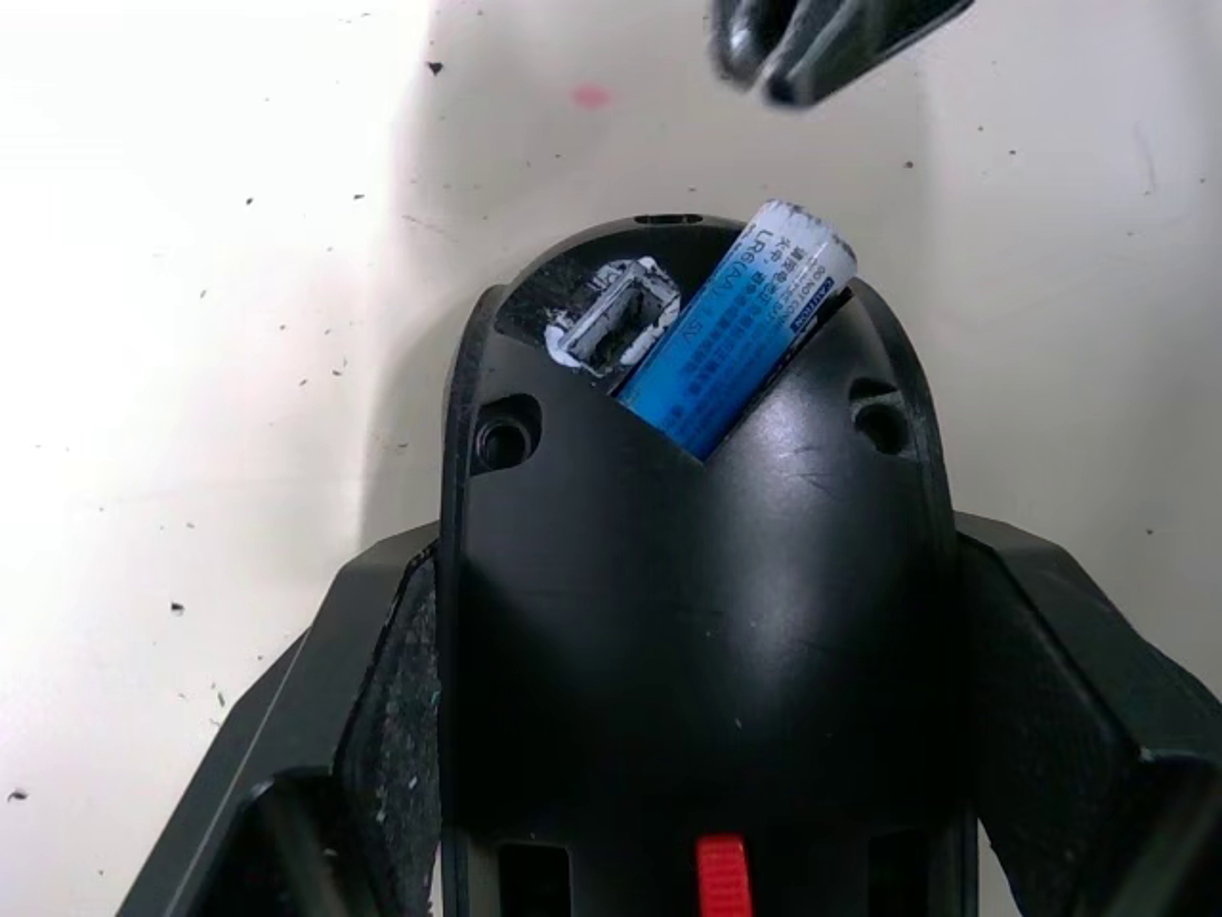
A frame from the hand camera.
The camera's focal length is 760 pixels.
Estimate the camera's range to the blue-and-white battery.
The blue-and-white battery is at a depth of 3.5 inches.
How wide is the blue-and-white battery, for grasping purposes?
The true width of the blue-and-white battery is 0.5 inches.
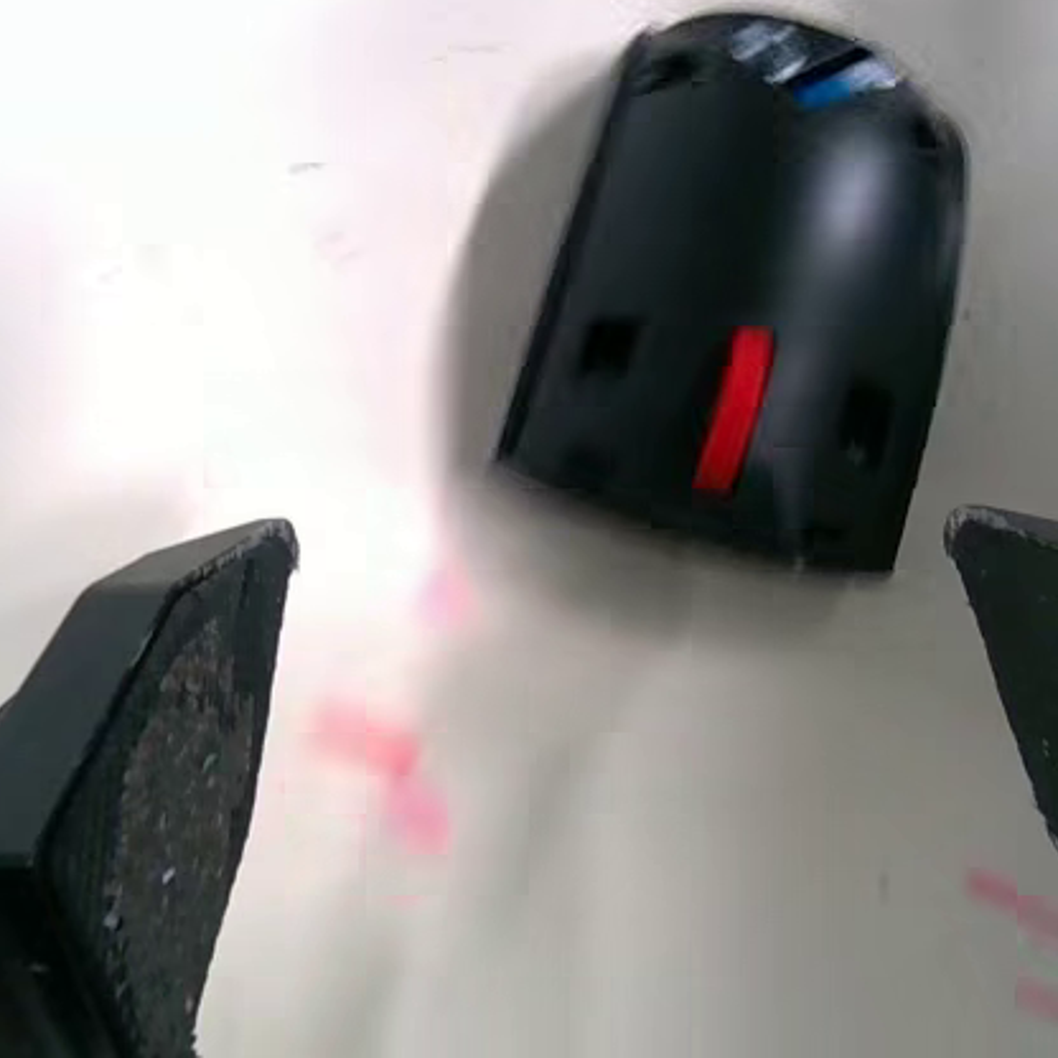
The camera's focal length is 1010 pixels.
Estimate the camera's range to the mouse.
The mouse is at a depth of 5.2 inches.
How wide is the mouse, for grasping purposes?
The true width of the mouse is 2.3 inches.
